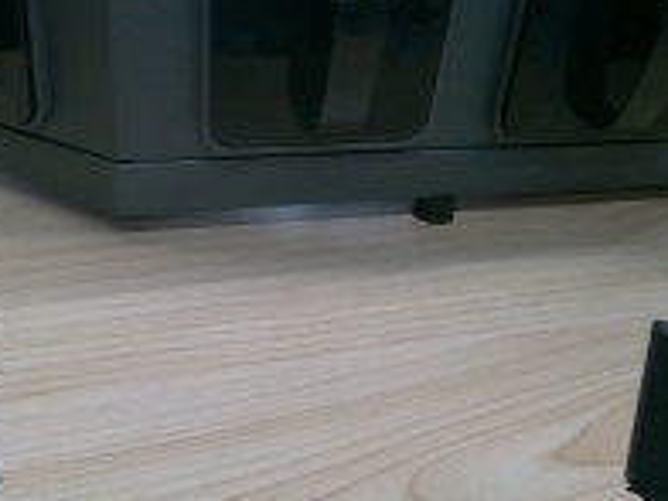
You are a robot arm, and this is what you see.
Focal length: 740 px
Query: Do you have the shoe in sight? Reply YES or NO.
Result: NO
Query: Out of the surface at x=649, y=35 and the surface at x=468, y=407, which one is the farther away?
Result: The surface at x=649, y=35
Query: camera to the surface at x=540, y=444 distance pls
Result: 17.6cm
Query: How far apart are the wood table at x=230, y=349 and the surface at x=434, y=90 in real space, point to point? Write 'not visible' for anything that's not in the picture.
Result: 10.7cm
